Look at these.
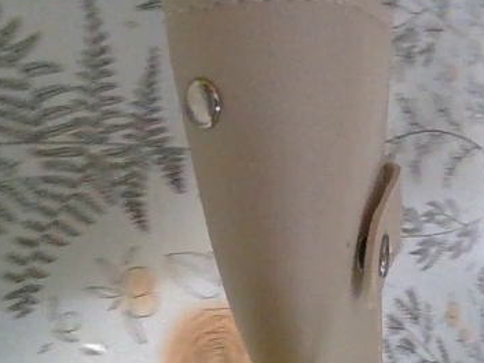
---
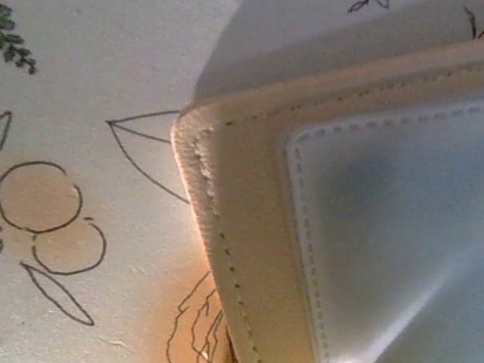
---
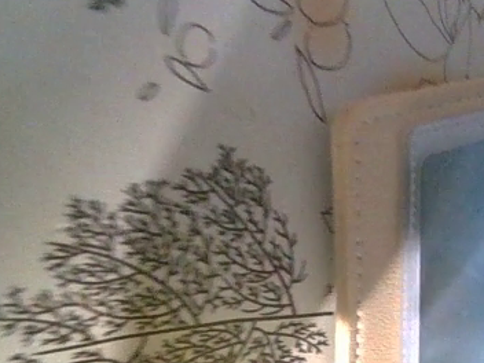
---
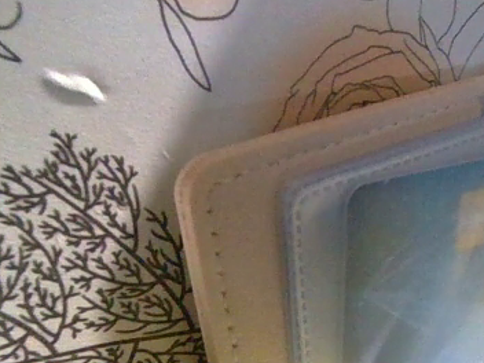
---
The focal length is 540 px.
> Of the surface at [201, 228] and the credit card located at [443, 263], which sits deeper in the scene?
the credit card located at [443, 263]
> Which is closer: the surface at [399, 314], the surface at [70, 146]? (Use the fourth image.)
the surface at [70, 146]
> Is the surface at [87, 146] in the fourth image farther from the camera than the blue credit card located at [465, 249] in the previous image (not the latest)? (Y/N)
N
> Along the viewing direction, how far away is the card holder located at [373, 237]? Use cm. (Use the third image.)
9.4 centimetres
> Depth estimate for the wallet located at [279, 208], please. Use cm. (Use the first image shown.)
8.0 centimetres
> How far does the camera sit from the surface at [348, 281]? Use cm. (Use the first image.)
10.0 centimetres
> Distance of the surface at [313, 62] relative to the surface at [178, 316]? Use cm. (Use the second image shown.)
4.3 centimetres
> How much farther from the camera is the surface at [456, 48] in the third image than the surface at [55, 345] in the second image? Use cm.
2.8 centimetres
